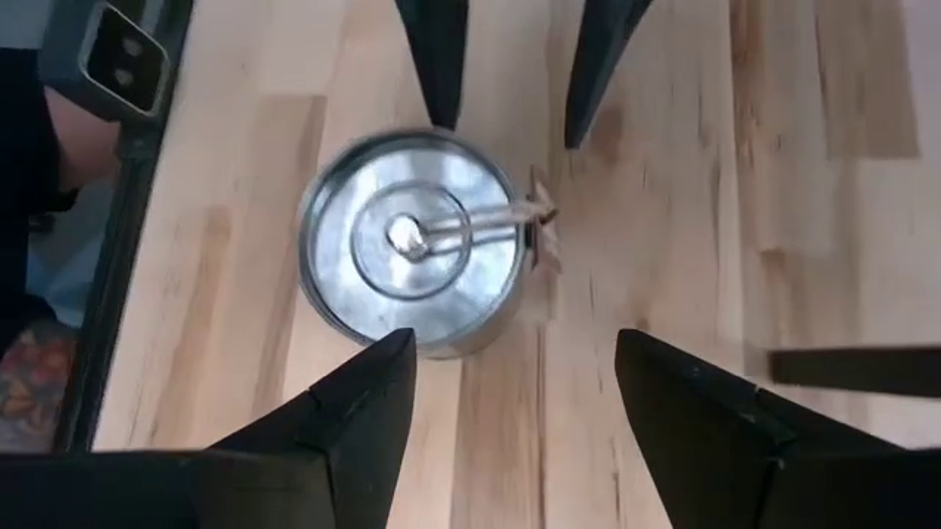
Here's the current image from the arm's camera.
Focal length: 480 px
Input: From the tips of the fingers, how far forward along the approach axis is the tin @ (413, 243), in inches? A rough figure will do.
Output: Looks like 2in.
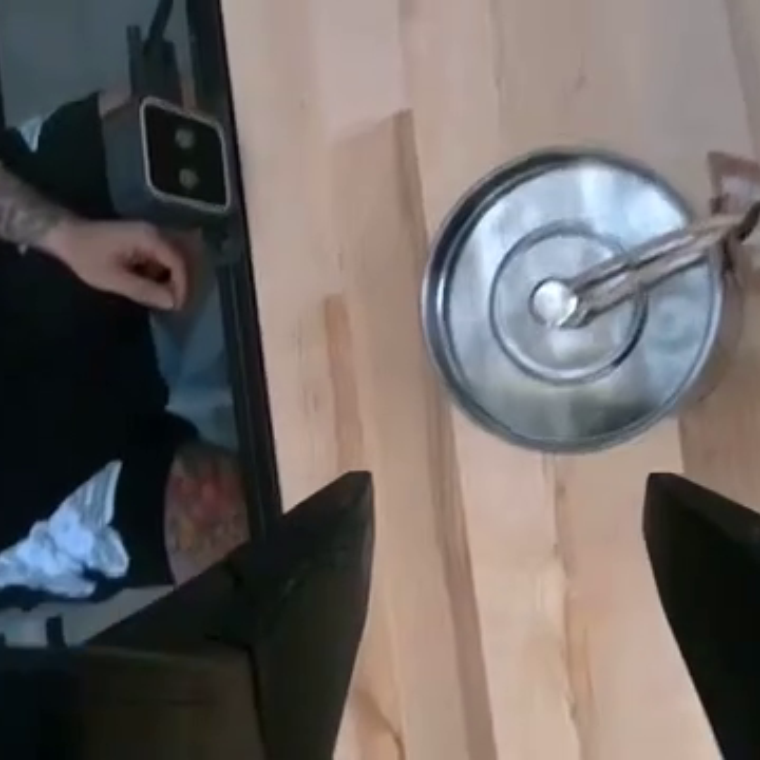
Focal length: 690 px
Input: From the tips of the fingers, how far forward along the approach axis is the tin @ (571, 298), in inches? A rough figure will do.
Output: Looks like 3in.
